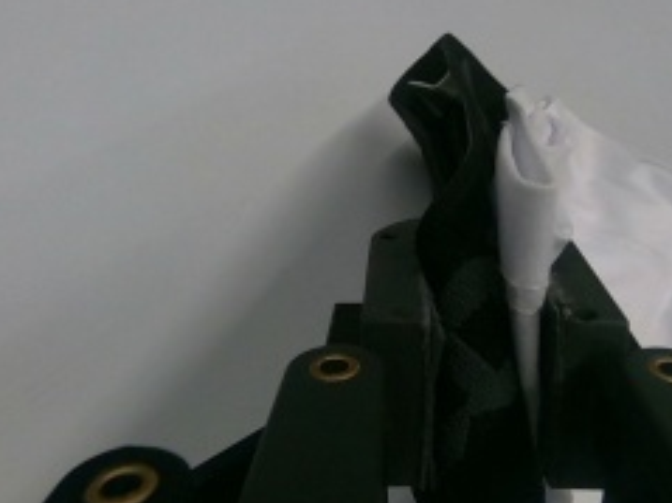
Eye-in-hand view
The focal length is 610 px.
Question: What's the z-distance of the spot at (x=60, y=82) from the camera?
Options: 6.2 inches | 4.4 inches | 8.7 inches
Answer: 8.7 inches

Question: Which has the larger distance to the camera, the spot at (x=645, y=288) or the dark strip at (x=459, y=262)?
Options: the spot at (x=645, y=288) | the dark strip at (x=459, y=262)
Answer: the spot at (x=645, y=288)

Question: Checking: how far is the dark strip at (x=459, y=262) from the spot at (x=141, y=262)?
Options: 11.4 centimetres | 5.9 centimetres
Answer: 11.4 centimetres

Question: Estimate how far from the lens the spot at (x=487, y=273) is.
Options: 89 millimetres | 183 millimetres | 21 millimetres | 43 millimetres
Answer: 89 millimetres

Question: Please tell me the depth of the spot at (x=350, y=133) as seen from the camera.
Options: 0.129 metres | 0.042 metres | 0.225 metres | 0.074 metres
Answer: 0.225 metres

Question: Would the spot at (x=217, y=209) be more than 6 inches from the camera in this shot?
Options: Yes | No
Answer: Yes

